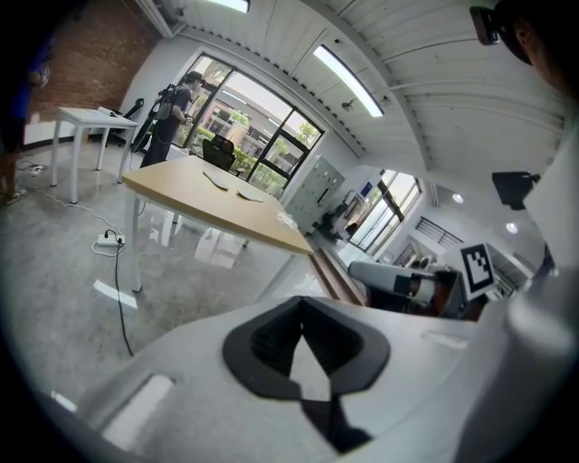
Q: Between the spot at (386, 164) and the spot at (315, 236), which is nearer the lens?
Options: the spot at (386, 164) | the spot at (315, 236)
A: the spot at (386, 164)
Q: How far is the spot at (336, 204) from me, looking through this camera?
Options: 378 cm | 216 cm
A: 378 cm
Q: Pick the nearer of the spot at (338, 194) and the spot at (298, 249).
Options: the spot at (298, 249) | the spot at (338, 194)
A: the spot at (298, 249)
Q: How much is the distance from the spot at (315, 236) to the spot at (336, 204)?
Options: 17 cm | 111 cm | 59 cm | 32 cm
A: 111 cm
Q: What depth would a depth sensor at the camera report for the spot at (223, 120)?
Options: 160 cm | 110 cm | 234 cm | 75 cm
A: 234 cm
